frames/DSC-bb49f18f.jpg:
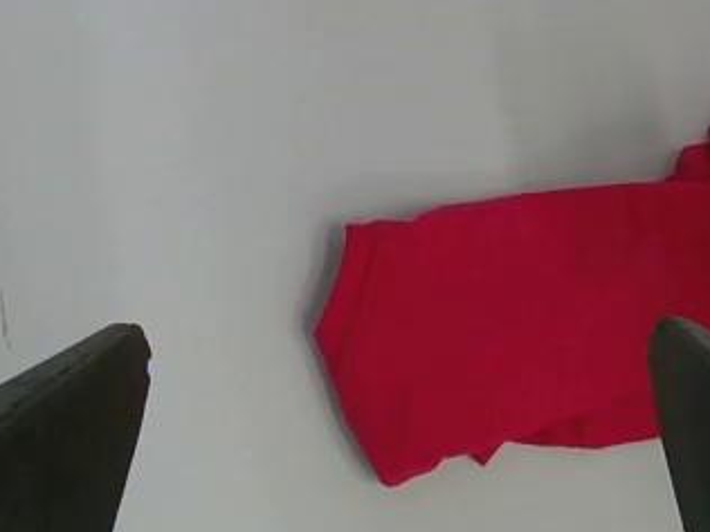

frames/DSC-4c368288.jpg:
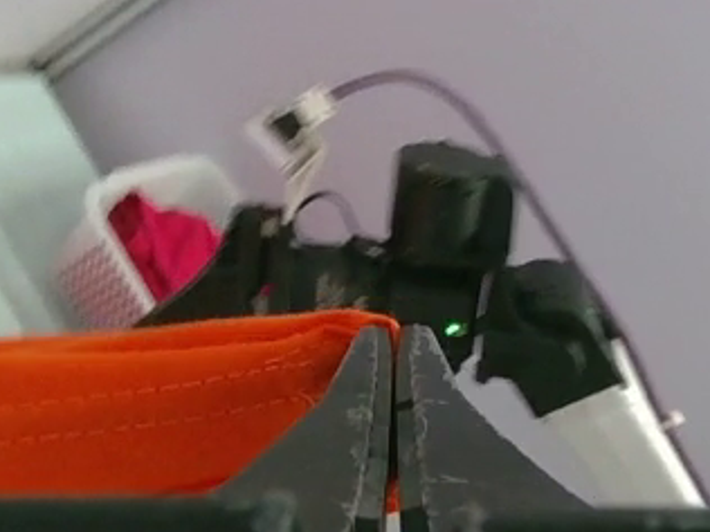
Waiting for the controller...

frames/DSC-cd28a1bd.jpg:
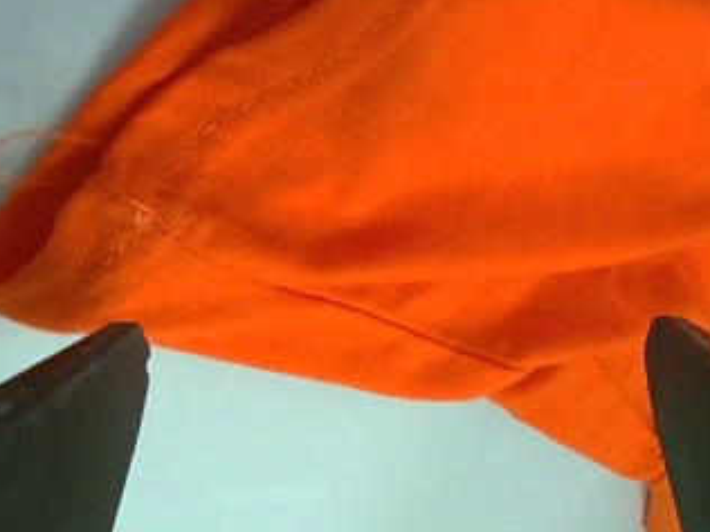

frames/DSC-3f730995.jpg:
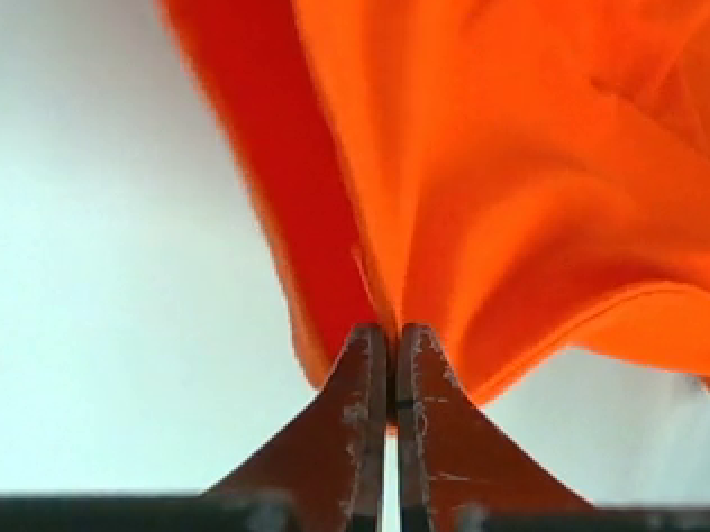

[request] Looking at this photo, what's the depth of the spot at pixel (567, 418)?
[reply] Its depth is about 19.9 inches.
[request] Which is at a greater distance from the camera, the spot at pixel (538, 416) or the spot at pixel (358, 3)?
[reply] The spot at pixel (538, 416).
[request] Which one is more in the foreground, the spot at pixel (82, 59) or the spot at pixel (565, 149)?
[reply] Should be the spot at pixel (82, 59).
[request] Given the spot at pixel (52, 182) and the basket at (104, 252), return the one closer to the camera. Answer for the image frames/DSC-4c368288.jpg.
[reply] It's the basket at (104, 252).
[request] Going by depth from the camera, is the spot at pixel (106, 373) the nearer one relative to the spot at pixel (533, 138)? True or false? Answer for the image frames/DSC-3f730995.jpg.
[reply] true
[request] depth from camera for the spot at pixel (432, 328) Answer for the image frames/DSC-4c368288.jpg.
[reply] Roughly 19.4 inches.
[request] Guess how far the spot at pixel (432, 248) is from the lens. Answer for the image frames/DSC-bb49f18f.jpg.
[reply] Somewhere near 18.6 inches.
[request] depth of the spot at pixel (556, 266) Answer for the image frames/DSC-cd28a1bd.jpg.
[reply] Maybe 9.4 inches.
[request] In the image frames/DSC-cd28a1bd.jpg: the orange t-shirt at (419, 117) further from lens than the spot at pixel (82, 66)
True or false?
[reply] true
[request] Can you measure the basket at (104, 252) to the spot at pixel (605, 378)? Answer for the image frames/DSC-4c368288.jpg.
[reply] Estimated: 17.8 inches.
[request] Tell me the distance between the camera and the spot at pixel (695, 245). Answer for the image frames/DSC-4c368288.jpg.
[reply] It's roughly 33.8 inches from the lens.
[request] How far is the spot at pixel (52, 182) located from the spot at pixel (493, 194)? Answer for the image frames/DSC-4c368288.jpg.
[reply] About 22.9 inches.
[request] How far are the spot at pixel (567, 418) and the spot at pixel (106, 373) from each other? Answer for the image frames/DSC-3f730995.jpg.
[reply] I'd say 11.3 inches.
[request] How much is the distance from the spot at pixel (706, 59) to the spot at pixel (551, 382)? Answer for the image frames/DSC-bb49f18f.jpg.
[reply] Straight line: 12.4 inches.
